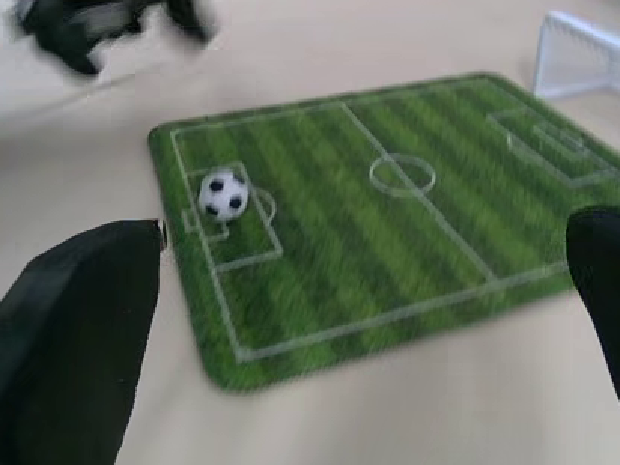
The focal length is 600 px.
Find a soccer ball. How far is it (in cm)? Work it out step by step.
Position in the image: (223, 194)
Edges: (224, 170), (224, 221)
Apparent size = 221 − 170 = 51 px
Physical size ≈ 2.3 cm
Depth = focal length × physical size ÷ apparent size = 600 × 2.3 ÷ 51 = 27.1 cm
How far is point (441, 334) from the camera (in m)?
0.21
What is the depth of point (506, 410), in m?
0.19
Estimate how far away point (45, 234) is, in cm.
26.0
